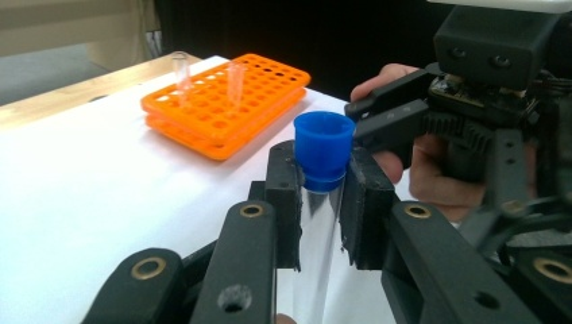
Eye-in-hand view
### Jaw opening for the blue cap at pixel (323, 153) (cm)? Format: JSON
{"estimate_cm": 1.8}

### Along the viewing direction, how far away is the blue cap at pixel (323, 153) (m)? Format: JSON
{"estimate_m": 0.090}

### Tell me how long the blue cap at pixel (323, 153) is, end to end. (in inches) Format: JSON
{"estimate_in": 1.1}

